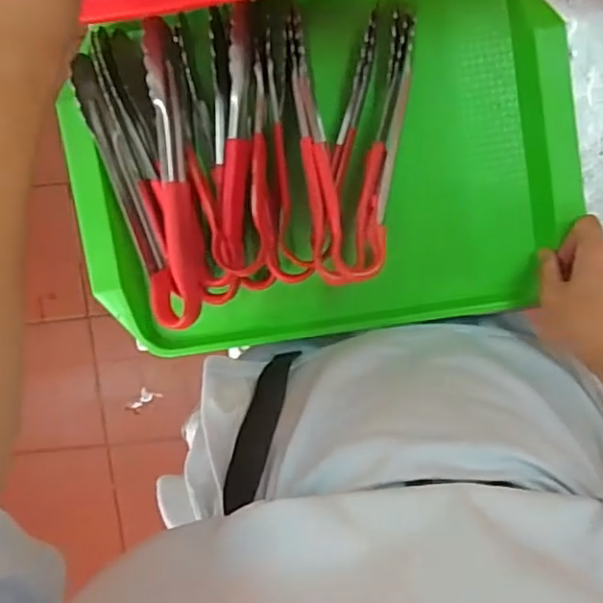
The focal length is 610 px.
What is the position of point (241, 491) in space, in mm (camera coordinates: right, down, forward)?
(-36, 116, 386)

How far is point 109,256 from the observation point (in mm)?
534

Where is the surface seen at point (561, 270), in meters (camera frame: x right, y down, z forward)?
(0.214, -0.026, 0.490)

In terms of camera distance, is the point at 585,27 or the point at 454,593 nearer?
the point at 454,593

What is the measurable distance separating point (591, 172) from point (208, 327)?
1.222 feet

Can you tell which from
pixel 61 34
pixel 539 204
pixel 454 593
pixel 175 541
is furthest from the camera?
pixel 539 204

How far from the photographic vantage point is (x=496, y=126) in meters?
0.509

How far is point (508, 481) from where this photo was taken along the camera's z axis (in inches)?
13.56

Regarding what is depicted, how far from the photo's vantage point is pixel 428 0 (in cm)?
48.5

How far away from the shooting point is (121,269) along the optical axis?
21.24 inches

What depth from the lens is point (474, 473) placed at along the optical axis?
1.141ft

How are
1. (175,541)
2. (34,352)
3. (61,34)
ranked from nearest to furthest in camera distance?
1. (175,541)
2. (61,34)
3. (34,352)

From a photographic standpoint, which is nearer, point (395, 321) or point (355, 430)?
point (355, 430)

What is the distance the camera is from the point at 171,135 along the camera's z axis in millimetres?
468

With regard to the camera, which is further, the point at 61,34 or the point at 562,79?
the point at 562,79

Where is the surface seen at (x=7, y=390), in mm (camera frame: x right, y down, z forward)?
(-147, 44, 317)

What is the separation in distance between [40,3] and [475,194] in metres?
0.361

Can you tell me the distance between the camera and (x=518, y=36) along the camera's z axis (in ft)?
1.586

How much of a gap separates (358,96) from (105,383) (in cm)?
112.9

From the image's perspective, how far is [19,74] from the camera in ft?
1.050

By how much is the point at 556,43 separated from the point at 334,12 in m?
0.188

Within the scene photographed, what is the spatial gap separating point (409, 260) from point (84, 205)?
0.931ft

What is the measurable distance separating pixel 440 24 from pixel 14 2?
1.073 ft
